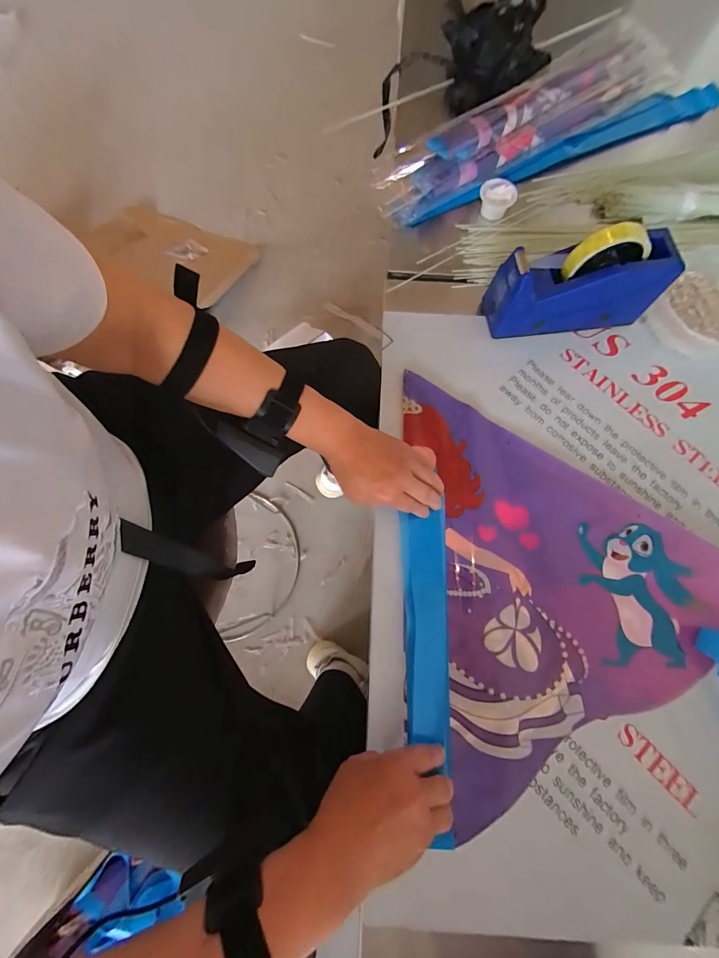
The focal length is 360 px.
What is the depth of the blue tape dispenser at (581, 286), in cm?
45.4
